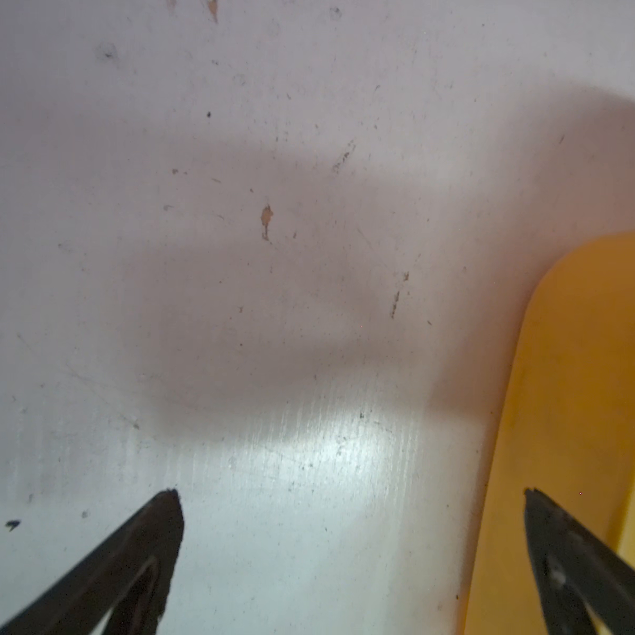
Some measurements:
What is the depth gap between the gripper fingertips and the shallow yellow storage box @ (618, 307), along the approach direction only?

26 mm

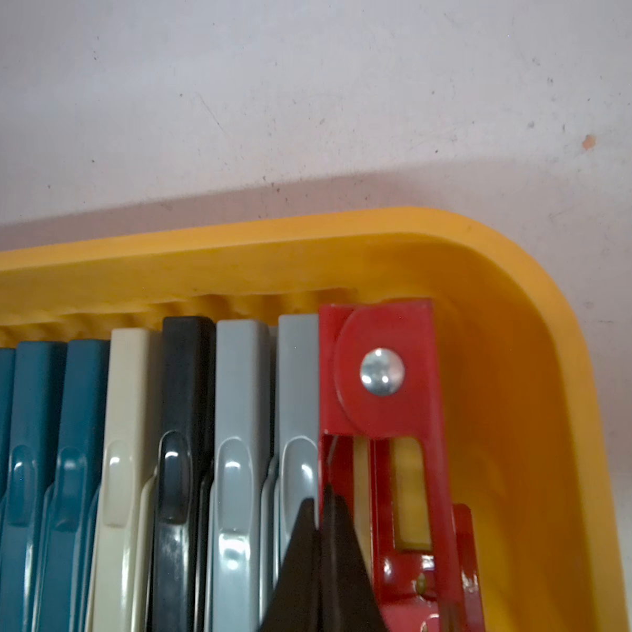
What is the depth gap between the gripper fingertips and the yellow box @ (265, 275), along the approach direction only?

78 mm

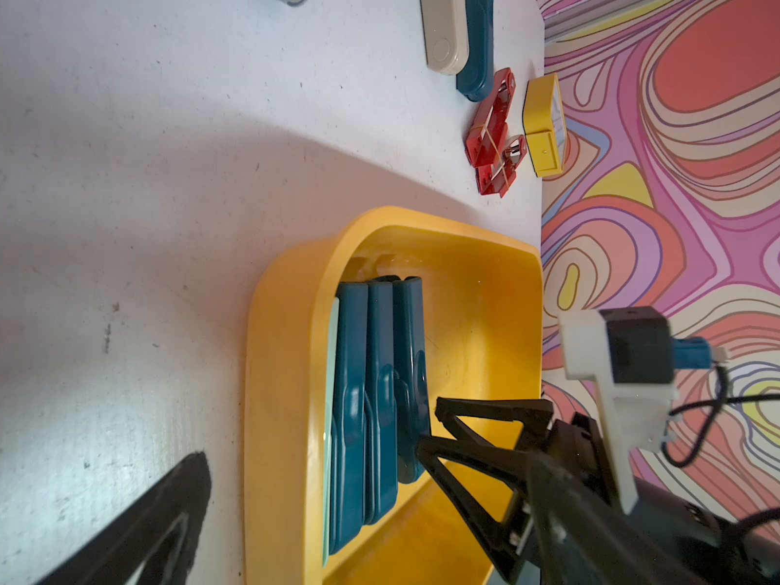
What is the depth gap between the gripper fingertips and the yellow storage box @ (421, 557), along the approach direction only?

74 mm

